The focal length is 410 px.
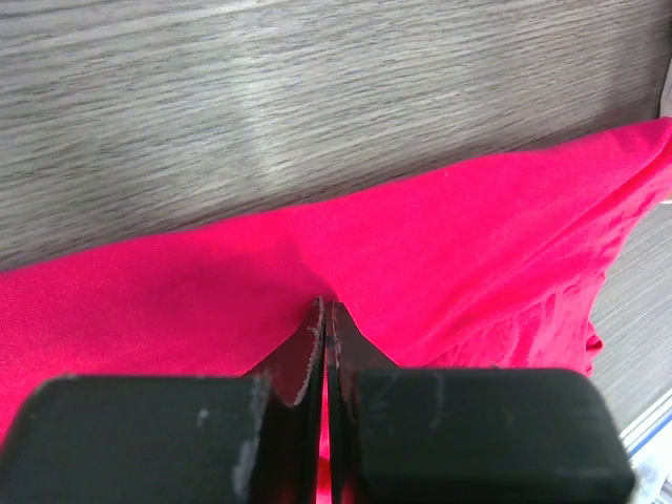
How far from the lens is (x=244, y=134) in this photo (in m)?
0.118

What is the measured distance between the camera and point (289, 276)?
0.134 metres

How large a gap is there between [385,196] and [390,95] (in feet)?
0.111

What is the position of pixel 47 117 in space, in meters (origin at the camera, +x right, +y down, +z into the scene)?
(-0.067, -0.032, 0.094)

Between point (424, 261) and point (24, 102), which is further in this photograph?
point (424, 261)

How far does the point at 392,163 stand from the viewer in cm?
14.8

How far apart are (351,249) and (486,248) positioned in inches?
2.61

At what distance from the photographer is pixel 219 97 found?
0.365 ft

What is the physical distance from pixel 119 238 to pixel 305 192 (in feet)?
0.185

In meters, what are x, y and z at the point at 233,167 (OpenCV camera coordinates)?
(-0.030, -0.025, 0.120)

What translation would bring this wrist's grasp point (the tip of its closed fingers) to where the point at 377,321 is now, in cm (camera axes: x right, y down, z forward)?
(1.9, 0.8, 1.3)

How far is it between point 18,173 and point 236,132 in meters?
0.053

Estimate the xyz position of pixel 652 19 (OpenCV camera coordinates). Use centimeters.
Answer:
(14.9, -11.1, 19.4)

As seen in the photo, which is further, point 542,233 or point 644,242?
point 644,242

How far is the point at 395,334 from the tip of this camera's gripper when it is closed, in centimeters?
3.7

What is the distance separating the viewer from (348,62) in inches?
4.96

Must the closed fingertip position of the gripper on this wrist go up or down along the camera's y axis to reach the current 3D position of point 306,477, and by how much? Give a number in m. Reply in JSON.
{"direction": "down", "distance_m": 0.019}

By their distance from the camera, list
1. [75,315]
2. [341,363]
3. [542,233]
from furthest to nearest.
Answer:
[542,233]
[75,315]
[341,363]

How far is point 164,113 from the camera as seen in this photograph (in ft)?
0.347

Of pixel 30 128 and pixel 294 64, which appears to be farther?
pixel 294 64

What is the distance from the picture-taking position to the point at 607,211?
199mm

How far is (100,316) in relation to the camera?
4.36 inches

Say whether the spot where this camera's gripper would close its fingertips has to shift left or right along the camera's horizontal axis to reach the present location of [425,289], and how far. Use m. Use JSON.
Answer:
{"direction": "right", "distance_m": 0.039}

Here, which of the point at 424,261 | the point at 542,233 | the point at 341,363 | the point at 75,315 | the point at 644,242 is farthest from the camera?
the point at 644,242

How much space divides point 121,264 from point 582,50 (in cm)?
20.0

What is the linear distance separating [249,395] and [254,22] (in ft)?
0.347

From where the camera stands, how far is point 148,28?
0.319 feet
